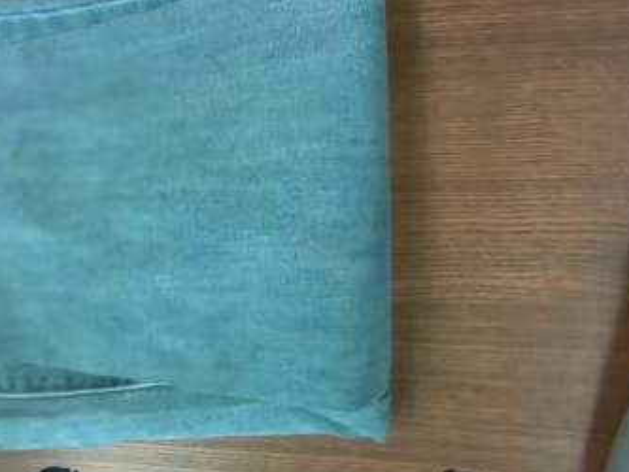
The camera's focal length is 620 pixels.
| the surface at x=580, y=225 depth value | 11.1 in |
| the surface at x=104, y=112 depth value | 11.3 in |
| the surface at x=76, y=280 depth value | 11.8 in |
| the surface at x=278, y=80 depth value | 10.6 in |
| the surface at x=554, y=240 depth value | 11.2 in |
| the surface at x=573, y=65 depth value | 10.7 in |
